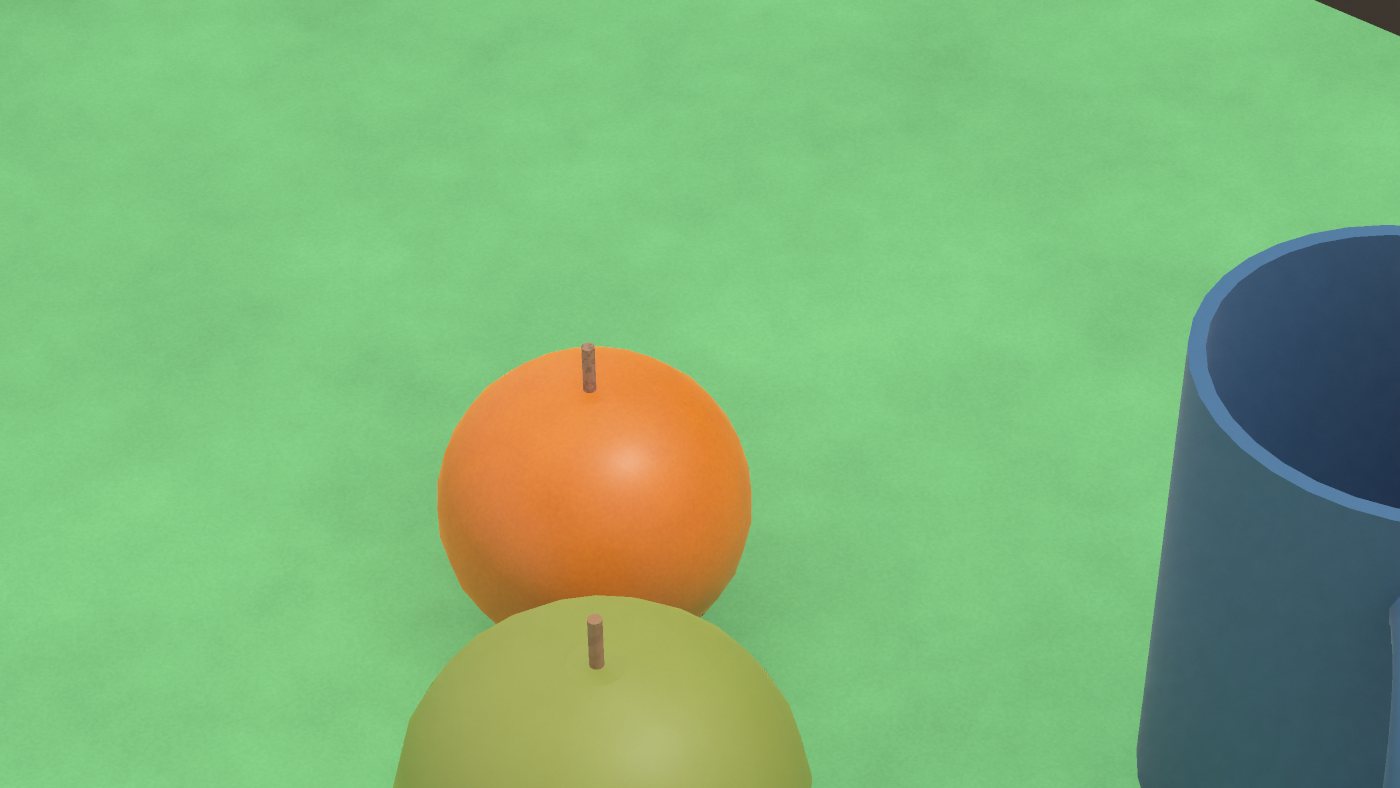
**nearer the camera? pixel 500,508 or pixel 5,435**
pixel 500,508

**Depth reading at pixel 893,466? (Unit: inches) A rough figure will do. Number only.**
24

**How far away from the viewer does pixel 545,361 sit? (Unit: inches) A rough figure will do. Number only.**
21

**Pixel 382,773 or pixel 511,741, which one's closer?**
pixel 511,741

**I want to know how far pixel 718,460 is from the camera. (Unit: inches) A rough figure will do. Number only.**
21

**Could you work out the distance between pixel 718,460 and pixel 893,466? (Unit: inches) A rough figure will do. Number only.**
3

